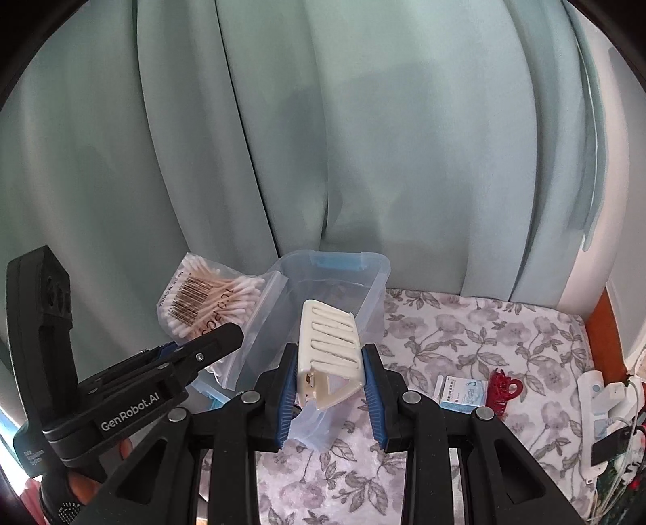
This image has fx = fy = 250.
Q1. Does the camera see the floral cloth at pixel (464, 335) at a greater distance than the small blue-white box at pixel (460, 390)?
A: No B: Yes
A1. B: Yes

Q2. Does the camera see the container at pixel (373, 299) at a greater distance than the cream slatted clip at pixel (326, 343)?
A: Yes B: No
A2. A: Yes

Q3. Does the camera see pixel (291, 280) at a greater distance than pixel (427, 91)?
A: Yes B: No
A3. A: Yes

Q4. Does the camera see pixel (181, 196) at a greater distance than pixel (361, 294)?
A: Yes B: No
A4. B: No

